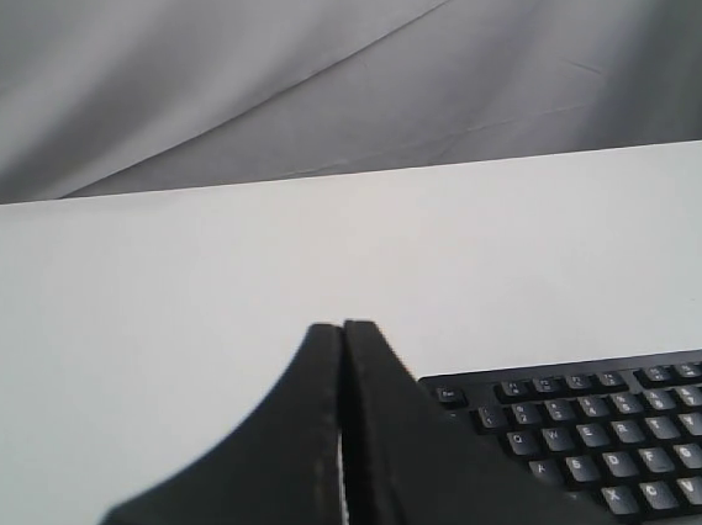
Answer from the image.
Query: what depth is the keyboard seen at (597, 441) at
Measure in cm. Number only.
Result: 32.8
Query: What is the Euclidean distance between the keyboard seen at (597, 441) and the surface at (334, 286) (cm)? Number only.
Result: 22.0
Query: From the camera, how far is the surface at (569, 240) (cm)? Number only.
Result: 52.2
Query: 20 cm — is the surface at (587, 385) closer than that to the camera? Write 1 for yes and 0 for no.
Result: 0
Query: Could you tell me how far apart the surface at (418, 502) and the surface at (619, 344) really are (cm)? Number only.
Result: 39.8
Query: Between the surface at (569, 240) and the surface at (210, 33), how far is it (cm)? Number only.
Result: 59.6
